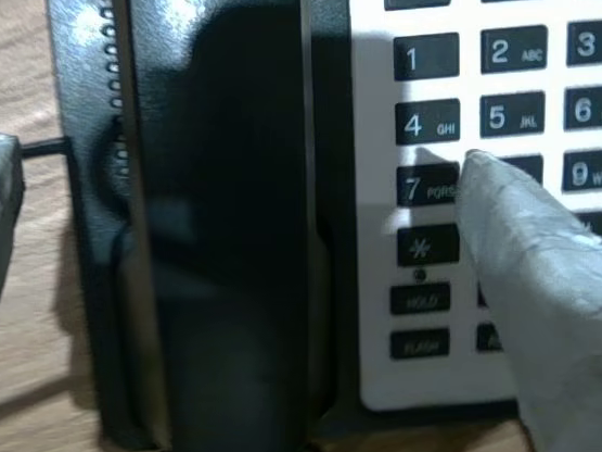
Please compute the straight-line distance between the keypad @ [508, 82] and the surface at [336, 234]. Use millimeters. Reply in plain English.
I'd say 54 mm.
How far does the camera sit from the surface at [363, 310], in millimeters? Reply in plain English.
I'd say 187 mm.
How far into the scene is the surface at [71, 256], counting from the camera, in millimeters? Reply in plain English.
Approximately 215 mm.
